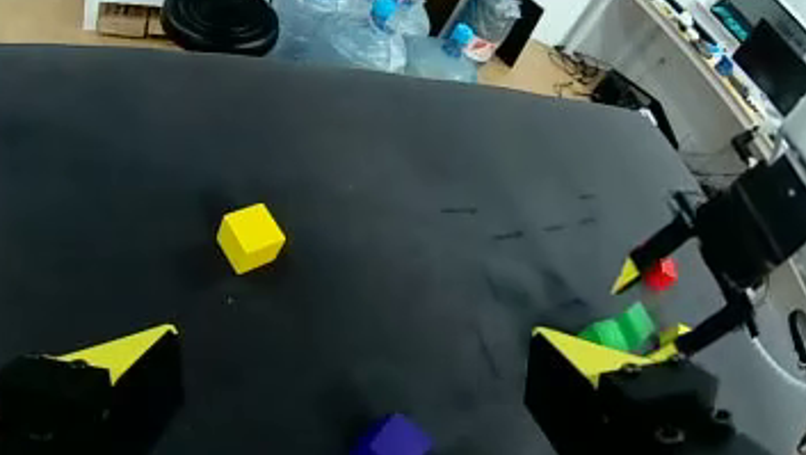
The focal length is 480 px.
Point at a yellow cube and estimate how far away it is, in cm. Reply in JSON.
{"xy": [252, 238], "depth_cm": 29.0}
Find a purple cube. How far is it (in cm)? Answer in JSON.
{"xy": [389, 451], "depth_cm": 23.0}
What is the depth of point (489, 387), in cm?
31.5
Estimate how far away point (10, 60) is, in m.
0.328
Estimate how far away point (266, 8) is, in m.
1.226
